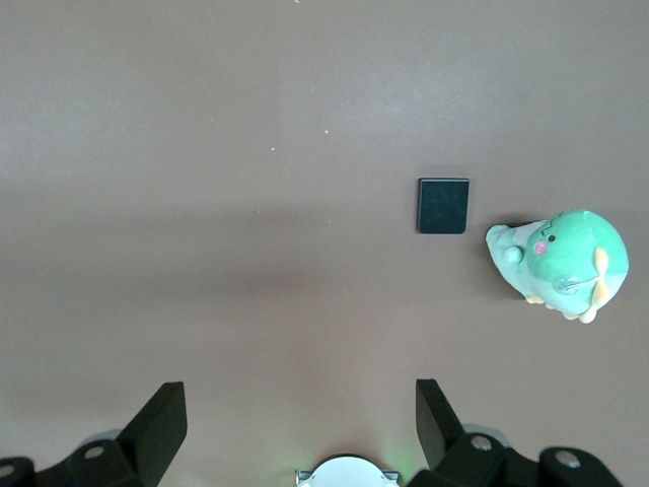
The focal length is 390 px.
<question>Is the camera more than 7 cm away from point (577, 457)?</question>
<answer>yes</answer>
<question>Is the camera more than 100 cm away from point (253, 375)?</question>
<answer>no</answer>
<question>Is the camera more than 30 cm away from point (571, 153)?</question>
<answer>yes</answer>
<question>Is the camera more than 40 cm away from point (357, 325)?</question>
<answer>yes</answer>
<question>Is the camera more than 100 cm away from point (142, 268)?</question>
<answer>no</answer>
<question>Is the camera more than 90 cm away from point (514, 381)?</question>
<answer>no</answer>
